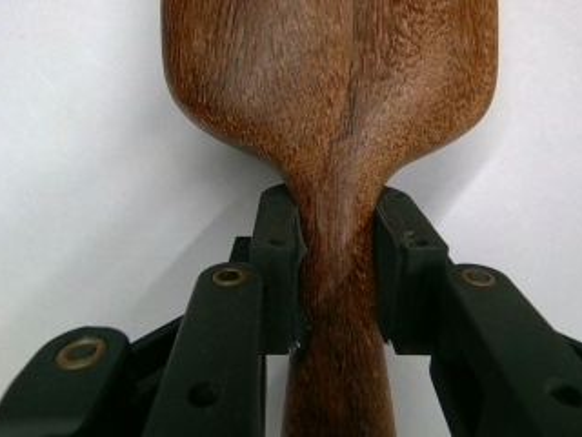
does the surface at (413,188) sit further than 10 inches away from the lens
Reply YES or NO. NO
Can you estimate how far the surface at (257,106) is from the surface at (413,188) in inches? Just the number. 2.5
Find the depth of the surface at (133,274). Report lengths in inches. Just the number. 4.5
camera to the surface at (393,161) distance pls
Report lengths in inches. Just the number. 3.3
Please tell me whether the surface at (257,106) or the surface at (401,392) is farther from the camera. surface at (401,392)
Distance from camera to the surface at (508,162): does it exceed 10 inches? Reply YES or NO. NO
